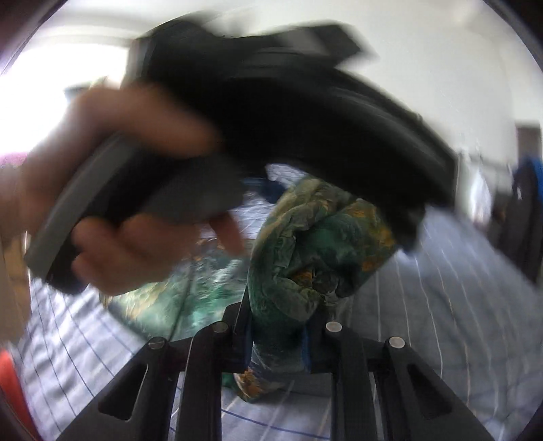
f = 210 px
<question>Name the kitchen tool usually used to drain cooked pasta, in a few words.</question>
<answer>A colander</answer>
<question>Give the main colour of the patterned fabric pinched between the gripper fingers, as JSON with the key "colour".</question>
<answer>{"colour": "green"}</answer>
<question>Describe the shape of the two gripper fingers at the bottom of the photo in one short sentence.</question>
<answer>The two fingers are long and narrow, tapering towards their tips.</answer>
<question>Estimate depth: the spot at (384, 89). Report lengths in mm. Return JSON.</question>
<answer>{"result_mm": 1402}</answer>
<question>What depth does the camera see the spot at (371, 72) at in mm? Return JSON.</question>
<answer>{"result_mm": 1322}</answer>
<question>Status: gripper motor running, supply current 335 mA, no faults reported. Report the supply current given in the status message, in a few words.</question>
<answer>335 mA</answer>
<question>Which of the two, the spot at (437, 255) or the garment at (312, 244), is further from the camera? Return JSON.</question>
<answer>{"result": "spot at (437, 255)"}</answer>
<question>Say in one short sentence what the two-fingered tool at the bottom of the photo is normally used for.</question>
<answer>It is normally used for grasping and picking up objects.</answer>
